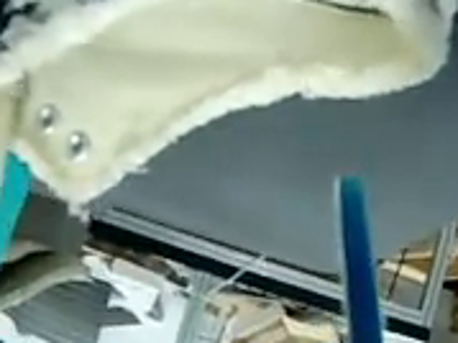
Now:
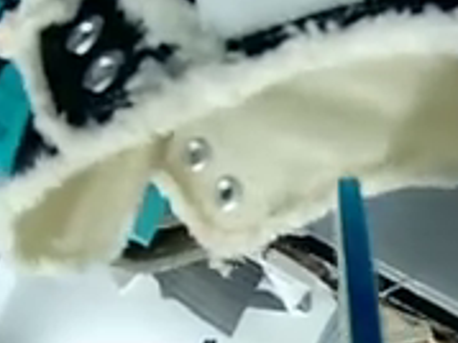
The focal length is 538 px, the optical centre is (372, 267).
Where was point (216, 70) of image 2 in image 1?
[73, 12]
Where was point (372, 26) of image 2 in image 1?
out of view
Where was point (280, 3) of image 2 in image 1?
out of view
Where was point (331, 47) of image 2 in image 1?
out of view
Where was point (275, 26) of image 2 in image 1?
out of view
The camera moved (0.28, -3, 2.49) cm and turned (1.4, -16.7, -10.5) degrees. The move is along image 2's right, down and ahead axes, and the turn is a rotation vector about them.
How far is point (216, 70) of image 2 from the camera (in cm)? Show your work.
Same point in image 1: (73, 12)
Lens distortion: too large to triangulate
Depth ≈ 9.6 cm
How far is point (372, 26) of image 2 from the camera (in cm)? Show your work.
Same point in image 1: out of view, so can't triangulate
Depth ≈ 9.3 cm
